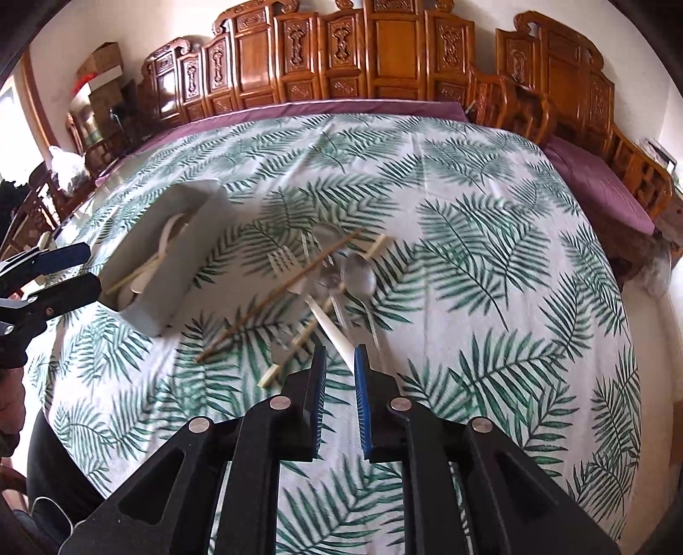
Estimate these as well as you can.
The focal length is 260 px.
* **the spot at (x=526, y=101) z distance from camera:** 47.9 centimeters
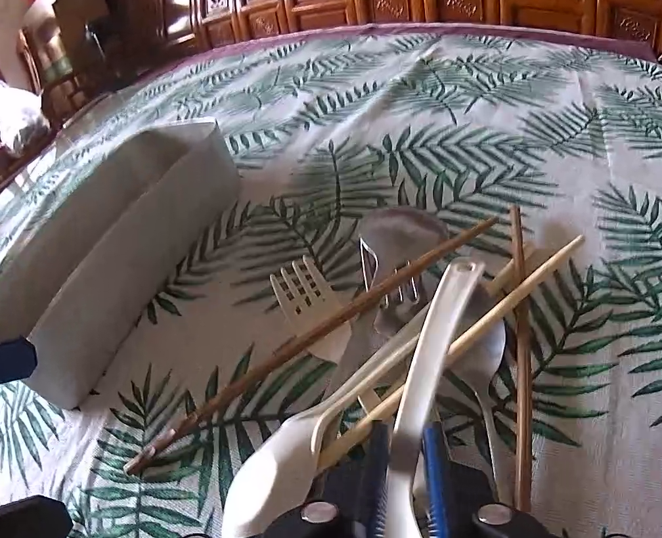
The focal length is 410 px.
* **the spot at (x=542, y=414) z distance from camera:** 13.0 centimeters
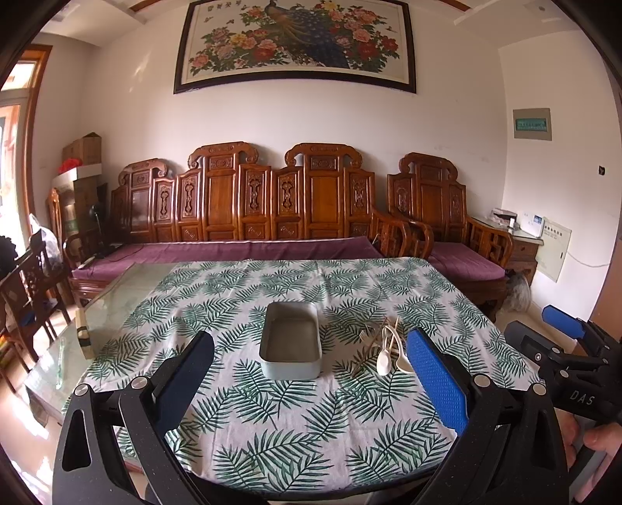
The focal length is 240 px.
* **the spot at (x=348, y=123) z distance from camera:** 143.8 centimeters
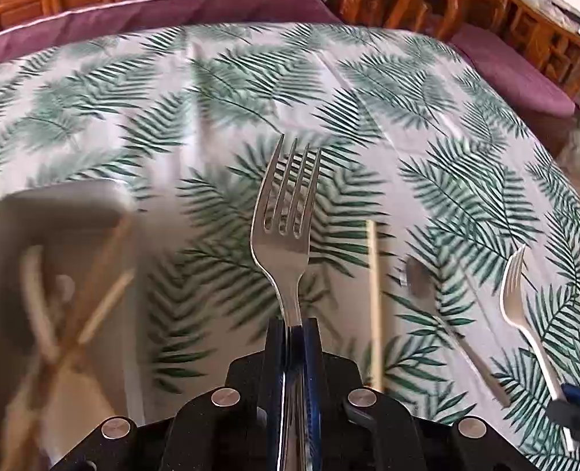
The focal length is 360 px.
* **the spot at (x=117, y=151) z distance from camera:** 30.1 centimeters
